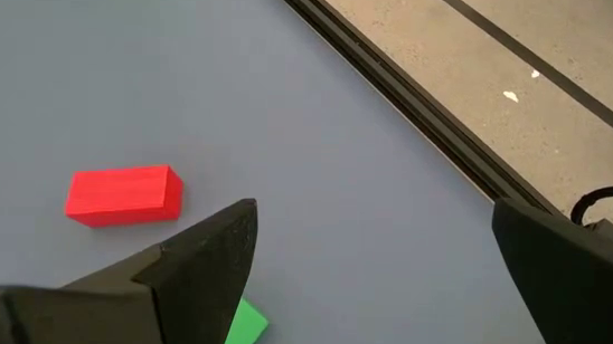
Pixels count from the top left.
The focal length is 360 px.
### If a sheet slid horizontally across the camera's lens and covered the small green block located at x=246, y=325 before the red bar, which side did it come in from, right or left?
right

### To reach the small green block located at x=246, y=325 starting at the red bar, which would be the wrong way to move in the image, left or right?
left

